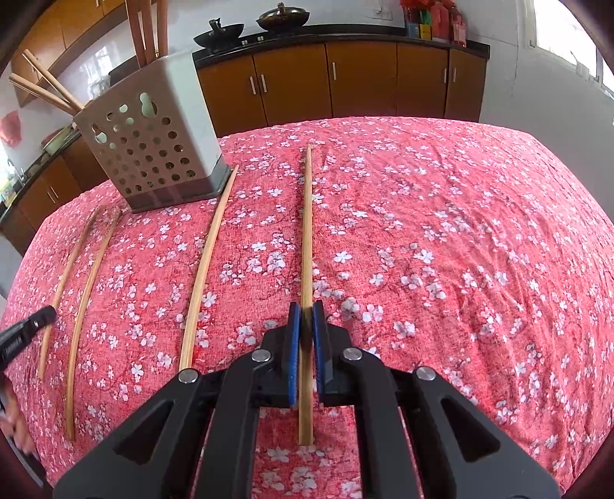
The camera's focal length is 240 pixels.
1. Please tell me whether the perforated holder at (x=153, y=141) or the spot at (x=394, y=427) is farther from the camera.
the perforated holder at (x=153, y=141)
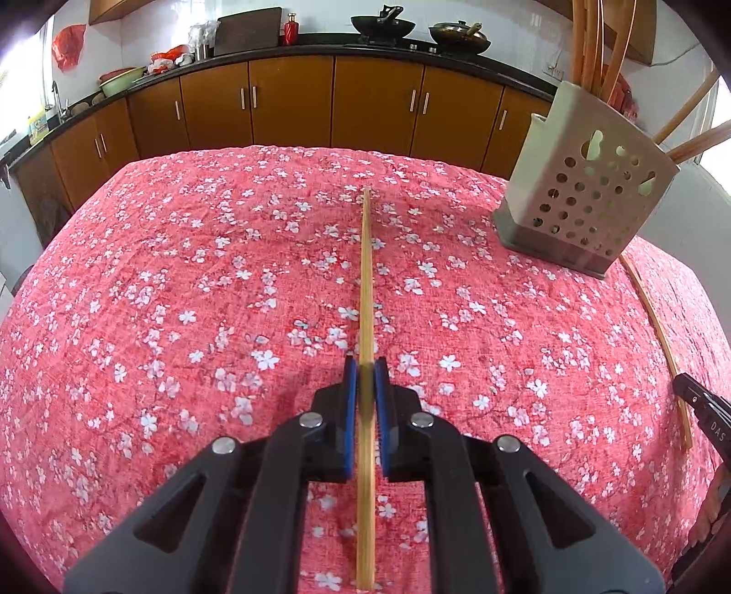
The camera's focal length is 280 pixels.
2. Please tell me whether the spot at (x=189, y=446) or the red floral tablecloth at (x=182, y=283) is farther from the camera.
the red floral tablecloth at (x=182, y=283)
